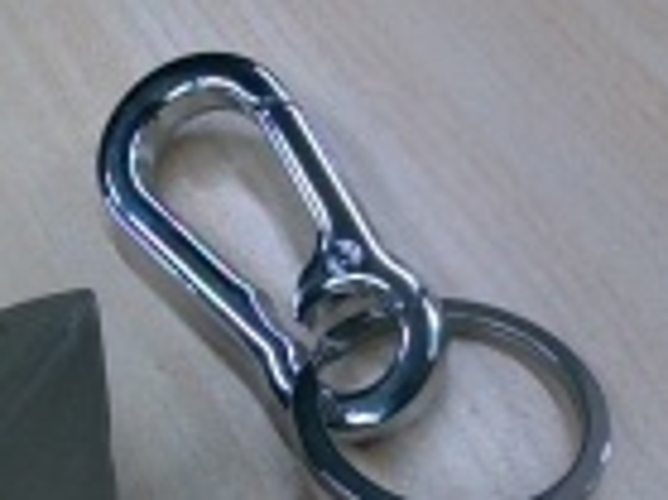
Is point (290, 12) less than 60 mm from the camera? (Y/N)
N.
How far does the camera sit from point (160, 228) (millimetres)? A rough figure will do.
117 mm.
Estimate how far from the lens point (651, 473) is. Use millimetres. A rough figure will do.
100 mm.
Determine the distance from point (382, 319) to point (160, 228). Use millimetres. A rough figure will do.
27 mm.
what depth is point (180, 497) at
Use millimetres. A rough figure will do.
104 mm.
What's the camera depth reading for point (382, 319) (millimetres)? A rough figure will do.
111 mm.
Can you tell how far point (132, 430) is from the camera (millimetres)? A rough figure will do.
108 mm.
depth of point (353, 223)
Use millimetres. A rough figure will do.
115 mm.
